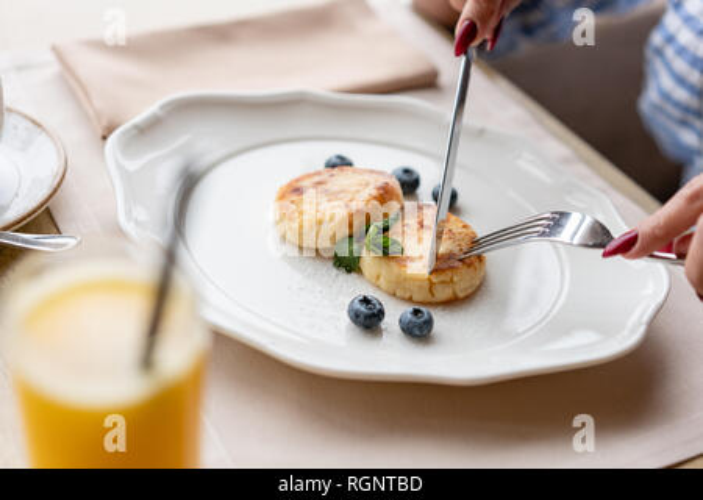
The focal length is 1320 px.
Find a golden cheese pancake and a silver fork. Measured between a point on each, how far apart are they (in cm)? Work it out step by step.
Golden cheese pancake: at (416, 260), depth ≈ 68.9 cm
Silver fork: at (555, 233), depth ≈ 68.0 cm
Offset in the image plane ≈ 7.2 cm
Depth offset = 68.9 − 68.0 = 0.9 cm
Straight-line distance = √(offset in the image plane² + depth offset²) = √(7.2² + 0.9²) = 7.3 cm
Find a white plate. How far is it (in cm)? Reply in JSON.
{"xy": [317, 294], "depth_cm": 67.6}
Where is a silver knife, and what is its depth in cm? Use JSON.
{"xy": [452, 152], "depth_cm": 69.0}
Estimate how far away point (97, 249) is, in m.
0.510
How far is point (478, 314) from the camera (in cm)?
67.8
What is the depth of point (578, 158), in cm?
83.1
